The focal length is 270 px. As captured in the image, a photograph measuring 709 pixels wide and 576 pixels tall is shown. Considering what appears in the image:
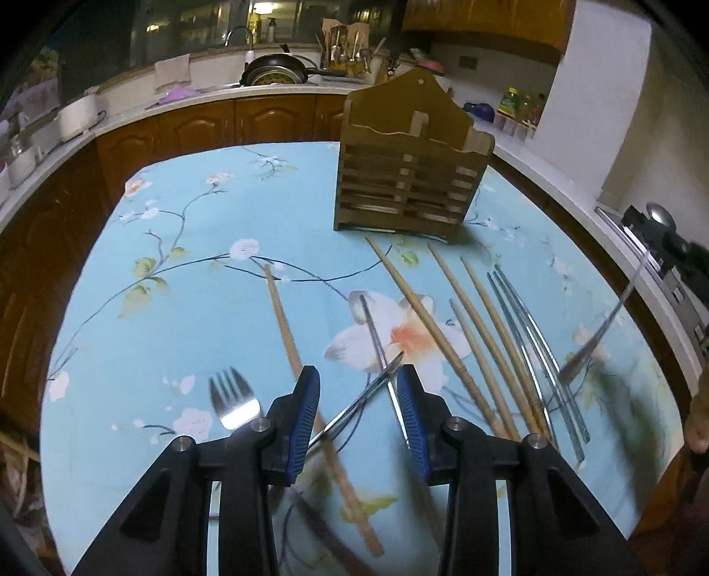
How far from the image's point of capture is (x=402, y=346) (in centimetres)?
17.5

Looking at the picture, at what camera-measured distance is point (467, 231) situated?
11.07 inches

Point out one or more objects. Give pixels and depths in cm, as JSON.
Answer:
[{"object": "wooden chopstick", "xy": [286, 333], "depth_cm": 16.9}, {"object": "tabletop", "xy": [177, 319], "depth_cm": 16.1}, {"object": "thin metal handle", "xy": [351, 407], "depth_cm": 14.4}]

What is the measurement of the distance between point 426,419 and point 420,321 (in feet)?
0.37

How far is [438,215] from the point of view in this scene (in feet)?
0.85

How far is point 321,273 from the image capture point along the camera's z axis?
20.8 cm

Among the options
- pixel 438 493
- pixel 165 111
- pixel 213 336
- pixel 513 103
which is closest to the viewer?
pixel 438 493

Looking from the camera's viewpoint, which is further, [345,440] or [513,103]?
[513,103]

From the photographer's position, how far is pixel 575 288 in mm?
252

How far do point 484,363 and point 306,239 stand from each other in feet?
0.57

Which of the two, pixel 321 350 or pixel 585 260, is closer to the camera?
pixel 321 350

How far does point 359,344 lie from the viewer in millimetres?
171

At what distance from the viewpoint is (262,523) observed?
0.142ft

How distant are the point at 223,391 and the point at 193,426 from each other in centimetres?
2.8

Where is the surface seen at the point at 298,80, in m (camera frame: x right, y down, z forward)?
(-0.253, -0.958, 0.870)

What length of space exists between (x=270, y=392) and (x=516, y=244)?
0.30 metres

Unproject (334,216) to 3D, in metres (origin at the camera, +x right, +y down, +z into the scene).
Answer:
(-0.021, -0.082, 0.251)

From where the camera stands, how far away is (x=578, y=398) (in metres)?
0.16
